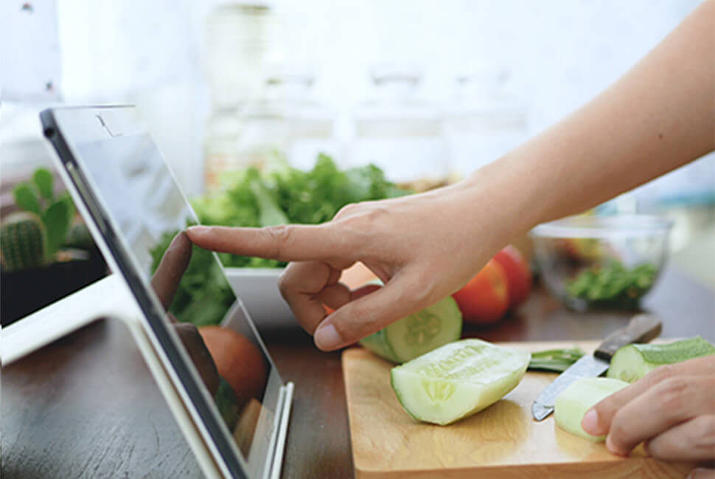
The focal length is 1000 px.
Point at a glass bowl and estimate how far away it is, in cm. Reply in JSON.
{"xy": [601, 259], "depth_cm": 100.5}
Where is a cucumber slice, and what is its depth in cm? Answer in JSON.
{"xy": [457, 379], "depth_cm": 62.0}
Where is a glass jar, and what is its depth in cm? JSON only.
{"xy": [400, 131], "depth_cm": 142.9}
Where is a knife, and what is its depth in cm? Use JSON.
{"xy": [596, 360], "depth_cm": 70.6}
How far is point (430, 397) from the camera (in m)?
0.616
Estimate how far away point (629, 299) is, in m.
0.976
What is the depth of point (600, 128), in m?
0.670
